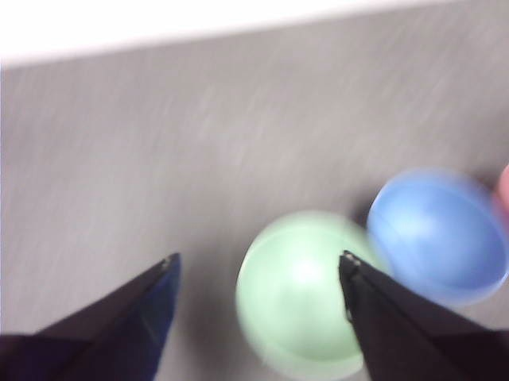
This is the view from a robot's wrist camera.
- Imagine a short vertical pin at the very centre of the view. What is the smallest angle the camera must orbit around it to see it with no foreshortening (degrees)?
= 54
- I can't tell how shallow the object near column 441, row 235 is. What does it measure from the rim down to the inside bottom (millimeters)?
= 65
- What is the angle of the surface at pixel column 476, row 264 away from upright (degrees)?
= 27
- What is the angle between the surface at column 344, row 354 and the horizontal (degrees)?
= 66
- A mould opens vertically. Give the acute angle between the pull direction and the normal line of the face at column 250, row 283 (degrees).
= 69
